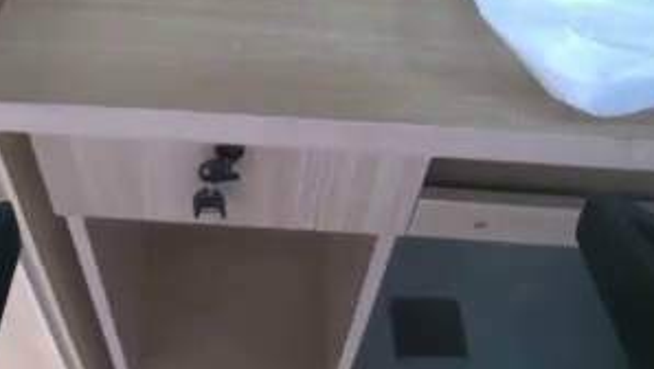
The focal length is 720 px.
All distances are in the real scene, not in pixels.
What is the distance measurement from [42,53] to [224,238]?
632mm

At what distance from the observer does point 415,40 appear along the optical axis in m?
0.529

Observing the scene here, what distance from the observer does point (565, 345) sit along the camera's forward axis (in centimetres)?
119.1

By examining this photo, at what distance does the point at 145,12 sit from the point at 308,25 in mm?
115

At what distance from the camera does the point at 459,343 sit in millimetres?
1166

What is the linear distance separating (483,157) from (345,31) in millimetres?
128

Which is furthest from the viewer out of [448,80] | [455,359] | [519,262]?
[519,262]

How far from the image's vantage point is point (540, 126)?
1.613 ft

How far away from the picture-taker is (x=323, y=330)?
101.4 cm

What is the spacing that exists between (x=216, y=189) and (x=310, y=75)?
4.03 inches

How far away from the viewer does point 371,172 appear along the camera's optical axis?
0.533 metres

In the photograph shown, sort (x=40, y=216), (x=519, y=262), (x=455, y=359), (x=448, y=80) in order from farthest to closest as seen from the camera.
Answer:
1. (x=519, y=262)
2. (x=455, y=359)
3. (x=40, y=216)
4. (x=448, y=80)

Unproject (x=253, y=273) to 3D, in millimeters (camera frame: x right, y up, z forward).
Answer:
(-111, -132, 1059)

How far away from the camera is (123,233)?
0.814 m

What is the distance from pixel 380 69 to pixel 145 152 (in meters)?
0.170

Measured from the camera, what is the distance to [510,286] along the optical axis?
1251 millimetres

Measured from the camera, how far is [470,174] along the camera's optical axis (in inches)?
22.26

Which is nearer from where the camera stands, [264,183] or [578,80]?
[578,80]

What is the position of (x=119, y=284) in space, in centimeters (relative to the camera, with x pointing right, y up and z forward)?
(-23.4, -11.2, 79.2)

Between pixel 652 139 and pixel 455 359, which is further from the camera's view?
pixel 455 359

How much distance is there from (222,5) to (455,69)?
16.8cm

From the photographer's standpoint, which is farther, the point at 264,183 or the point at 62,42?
the point at 264,183

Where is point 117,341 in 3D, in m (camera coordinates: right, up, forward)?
(-0.235, -0.176, 0.783)
